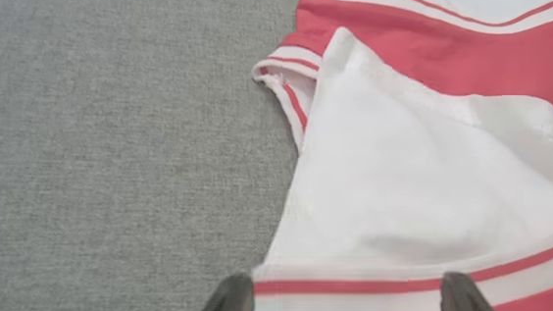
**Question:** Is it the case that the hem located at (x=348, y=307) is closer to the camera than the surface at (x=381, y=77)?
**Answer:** yes

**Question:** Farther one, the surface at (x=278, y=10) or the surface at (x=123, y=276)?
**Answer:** The surface at (x=278, y=10) sits farther back.

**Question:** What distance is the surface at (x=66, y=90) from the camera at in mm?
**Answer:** 190 millimeters.

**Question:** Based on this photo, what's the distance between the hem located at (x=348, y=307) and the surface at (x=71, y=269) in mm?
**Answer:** Approximately 80 millimeters.

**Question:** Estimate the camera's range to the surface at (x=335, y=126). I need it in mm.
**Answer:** Roughly 179 millimeters from the viewpoint.

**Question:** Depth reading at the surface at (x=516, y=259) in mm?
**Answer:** That's 149 millimeters.

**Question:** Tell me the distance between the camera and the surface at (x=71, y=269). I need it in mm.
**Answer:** Its depth is about 142 millimeters.

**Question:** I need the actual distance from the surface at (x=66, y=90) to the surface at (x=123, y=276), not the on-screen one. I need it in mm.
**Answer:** I'd say 81 millimeters.

